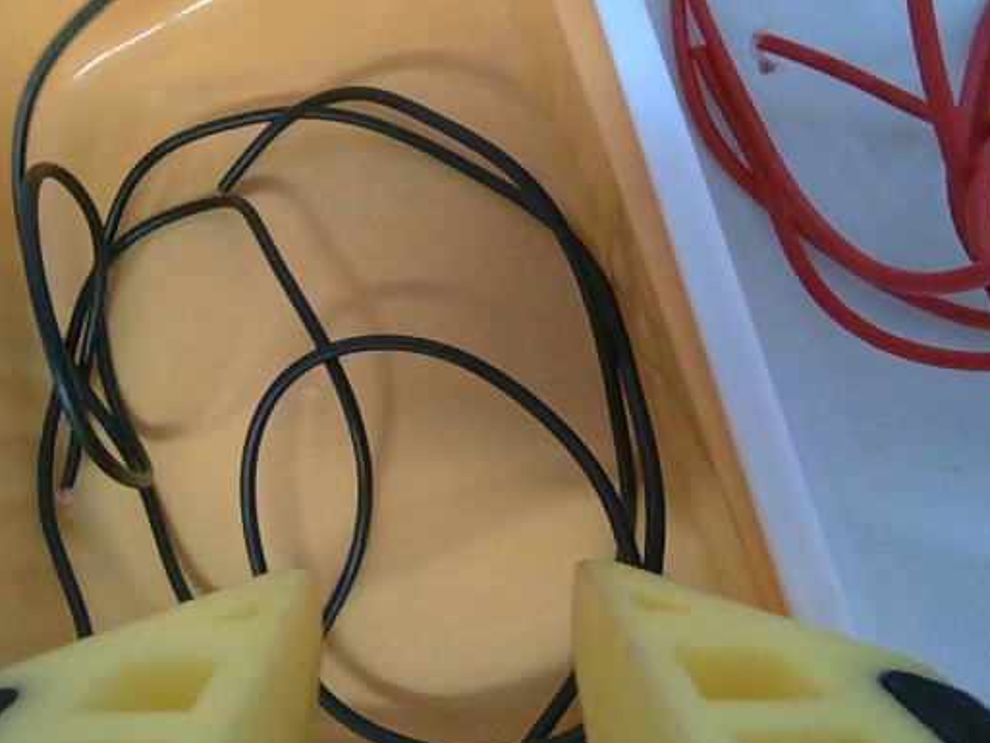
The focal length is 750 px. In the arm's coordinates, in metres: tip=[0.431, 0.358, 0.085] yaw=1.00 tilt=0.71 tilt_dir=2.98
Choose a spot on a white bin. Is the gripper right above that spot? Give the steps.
White bin: pixel (950, 483)
Where the gripper would land: (547, 550)
Error right in the image ≈ 0.072 m
Error up in the image ≈ 0.012 m
Image right, in the arm's axes = (cos(yaw), sin(yaw)) = (cos(1.00), sin(1.00)) = (0.540, 0.841)
Image up, in the arm's axes = (-sin(yaw), cos(yaw)) = (-0.841, 0.540)
Move = error right × image right + error up × image up = 0.072 × (0.540, 0.841) + 0.012 × (-0.841, 0.540) = (0.029, 0.067) m
New position = tip + move = (0.431, 0.358) + (0.029, 0.067) = (0.460, 0.425) m
Distance to move = √(0.029² + 0.067²) = 0.073 m
Lined up (within 0.02 m)? 0.073 ≥ 0.02, so no
